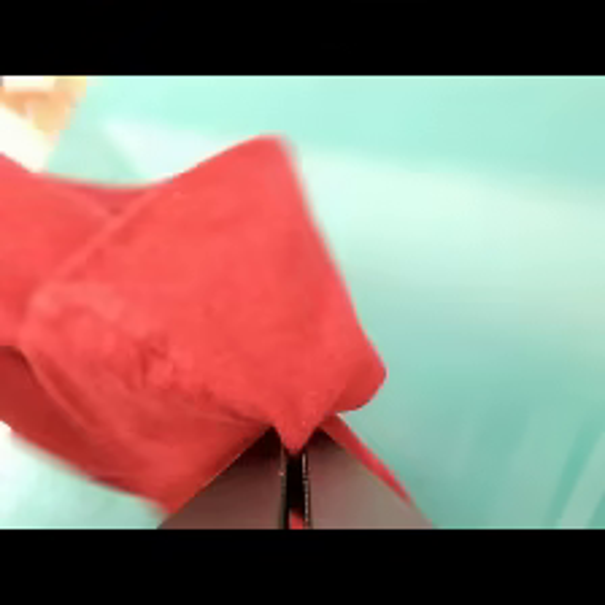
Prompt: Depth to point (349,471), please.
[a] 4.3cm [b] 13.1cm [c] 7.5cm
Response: [b]

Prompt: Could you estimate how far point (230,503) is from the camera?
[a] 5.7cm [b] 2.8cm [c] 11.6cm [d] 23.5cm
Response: [c]

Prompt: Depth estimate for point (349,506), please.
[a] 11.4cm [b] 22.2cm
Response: [a]

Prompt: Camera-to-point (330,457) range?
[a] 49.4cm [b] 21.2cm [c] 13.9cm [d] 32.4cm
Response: [c]

